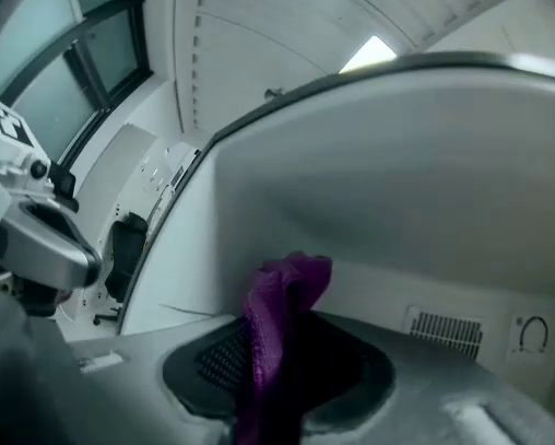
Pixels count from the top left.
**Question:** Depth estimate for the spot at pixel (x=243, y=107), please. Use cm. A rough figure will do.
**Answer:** I'd say 192 cm.

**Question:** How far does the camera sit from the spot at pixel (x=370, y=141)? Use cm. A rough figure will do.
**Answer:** About 6 cm from the camera.

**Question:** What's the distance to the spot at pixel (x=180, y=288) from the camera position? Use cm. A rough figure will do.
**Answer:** Somewhere near 9 cm.

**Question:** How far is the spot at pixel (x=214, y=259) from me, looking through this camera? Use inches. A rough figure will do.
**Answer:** The spot at pixel (x=214, y=259) sits about 4 in away.

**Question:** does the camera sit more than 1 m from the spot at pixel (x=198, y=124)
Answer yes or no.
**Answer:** yes

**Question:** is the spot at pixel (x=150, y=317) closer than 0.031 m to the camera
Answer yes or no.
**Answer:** no

